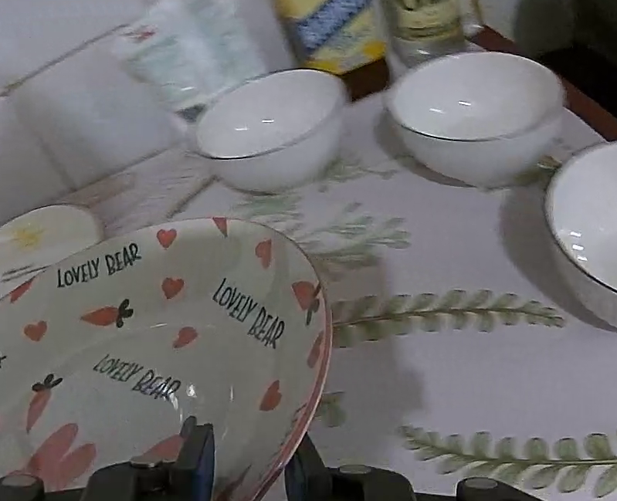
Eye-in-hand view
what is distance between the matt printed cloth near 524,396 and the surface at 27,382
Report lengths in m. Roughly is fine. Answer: 0.22
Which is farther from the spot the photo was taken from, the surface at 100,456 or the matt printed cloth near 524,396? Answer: matt printed cloth near 524,396
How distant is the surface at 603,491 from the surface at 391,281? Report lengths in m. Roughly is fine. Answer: 0.17
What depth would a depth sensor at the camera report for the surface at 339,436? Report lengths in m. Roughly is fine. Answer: 0.26
